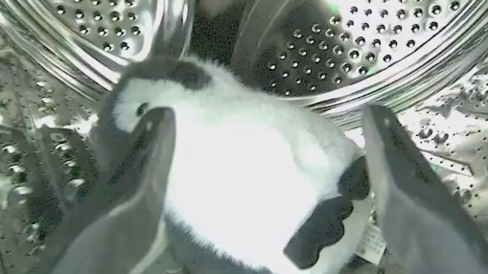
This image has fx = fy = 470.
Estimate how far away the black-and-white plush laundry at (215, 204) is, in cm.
30.2
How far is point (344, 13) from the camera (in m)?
0.455
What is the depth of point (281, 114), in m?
0.321
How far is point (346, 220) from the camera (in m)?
0.287
